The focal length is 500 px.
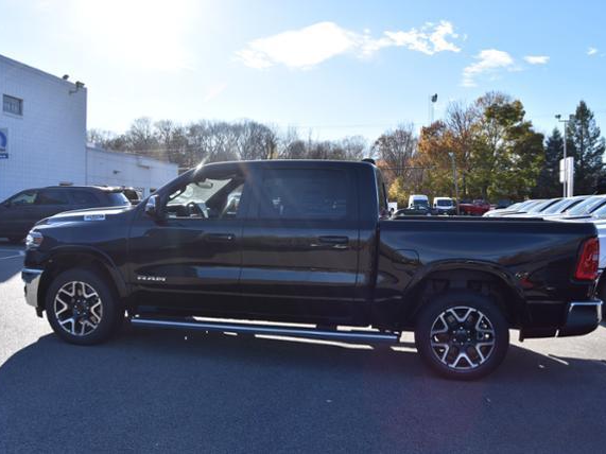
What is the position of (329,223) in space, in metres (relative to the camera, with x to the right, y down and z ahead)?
(0.26, -0.04, 4.81)

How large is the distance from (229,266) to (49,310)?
2140 mm

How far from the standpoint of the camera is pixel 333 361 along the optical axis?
16.8 feet

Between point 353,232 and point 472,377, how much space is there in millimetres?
1699

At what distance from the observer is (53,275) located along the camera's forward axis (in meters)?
5.58

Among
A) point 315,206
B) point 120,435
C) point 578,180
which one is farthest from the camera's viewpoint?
point 578,180

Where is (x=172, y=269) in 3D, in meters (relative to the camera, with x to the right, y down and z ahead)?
(-1.34, 0.44, 5.17)

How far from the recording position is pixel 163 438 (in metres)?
3.39

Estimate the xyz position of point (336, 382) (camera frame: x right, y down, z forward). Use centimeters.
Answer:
(31, 140, 450)

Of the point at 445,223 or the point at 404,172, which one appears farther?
the point at 404,172

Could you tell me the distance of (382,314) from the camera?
4.70 m

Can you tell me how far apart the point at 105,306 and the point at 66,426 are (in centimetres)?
192

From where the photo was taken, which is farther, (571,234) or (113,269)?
(113,269)

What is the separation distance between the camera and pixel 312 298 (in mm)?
4792

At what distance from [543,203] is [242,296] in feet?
57.5

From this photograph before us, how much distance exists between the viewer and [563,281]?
4.46m

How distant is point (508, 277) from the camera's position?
4.47 metres

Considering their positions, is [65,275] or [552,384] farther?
[65,275]

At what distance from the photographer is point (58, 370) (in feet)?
15.2

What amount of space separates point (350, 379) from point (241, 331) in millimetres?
1158

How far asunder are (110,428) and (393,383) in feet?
7.74

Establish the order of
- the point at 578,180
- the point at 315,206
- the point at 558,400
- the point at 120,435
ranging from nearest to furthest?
the point at 120,435
the point at 558,400
the point at 315,206
the point at 578,180

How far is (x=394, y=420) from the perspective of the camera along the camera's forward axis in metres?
3.71
